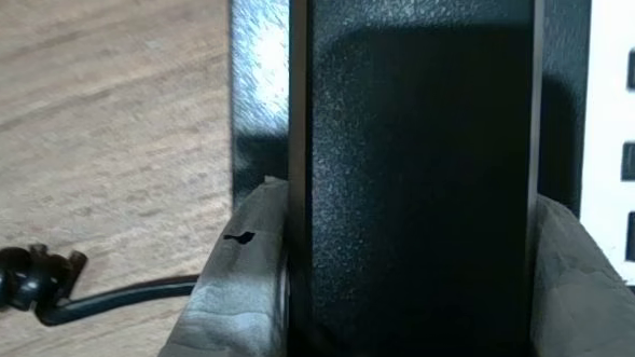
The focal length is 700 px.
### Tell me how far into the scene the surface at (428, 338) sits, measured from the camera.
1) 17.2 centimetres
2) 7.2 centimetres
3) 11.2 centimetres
3

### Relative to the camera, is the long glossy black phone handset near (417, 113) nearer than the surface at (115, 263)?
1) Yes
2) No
1

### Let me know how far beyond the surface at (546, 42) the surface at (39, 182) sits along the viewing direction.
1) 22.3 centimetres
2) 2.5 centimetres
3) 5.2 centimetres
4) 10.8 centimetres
3

